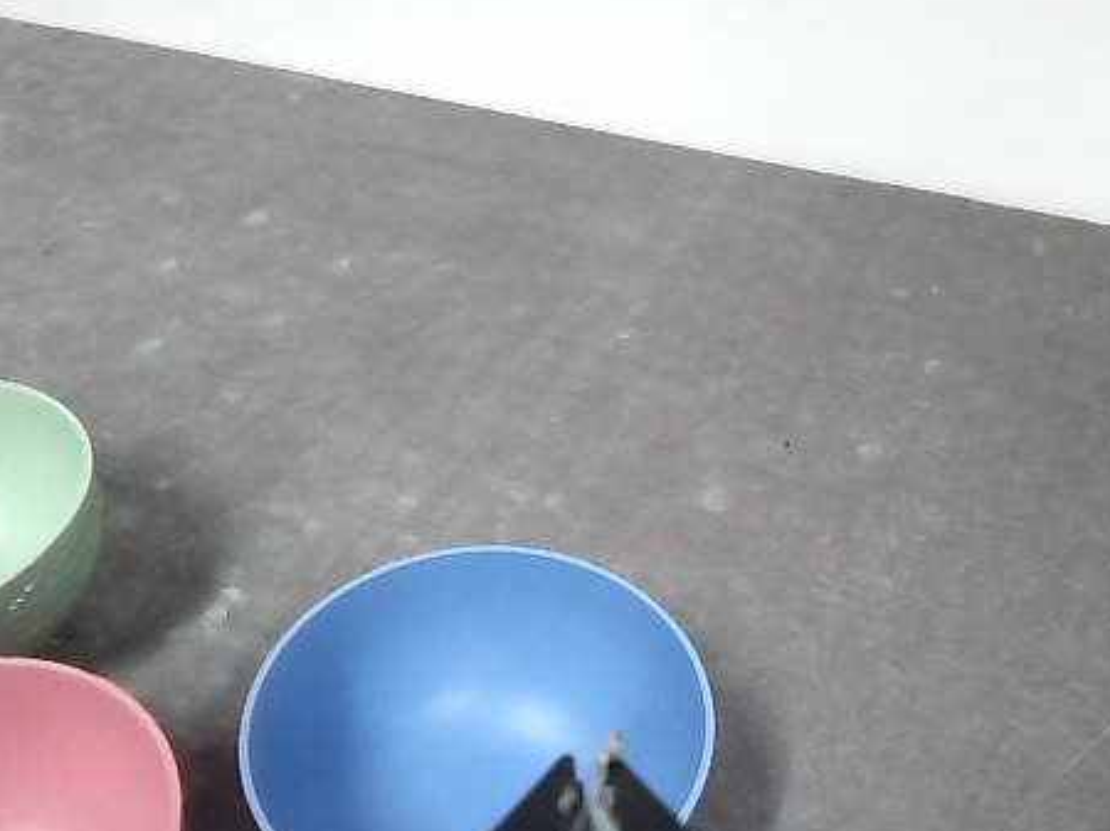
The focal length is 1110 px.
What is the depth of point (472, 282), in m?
0.655
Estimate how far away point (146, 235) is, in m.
0.683
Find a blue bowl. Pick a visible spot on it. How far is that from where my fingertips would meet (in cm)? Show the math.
Where the fingertips would meet: at (588, 783), depth ≈ 13.4 cm
Blue bowl: at (425, 694), depth ≈ 42.0 cm
Forward = object depth − fingertip depth = 42.0 − 13.4 = 28.6 cm
Right of the fingertips ≈ -6.2 cm
Down from the fingertips ≈ 2.2 cm
Distance = √(forward² + right² + down²) = √(28.6² + (-6.2)² + 2.2²) = 29.3 cm
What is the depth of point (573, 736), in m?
0.415
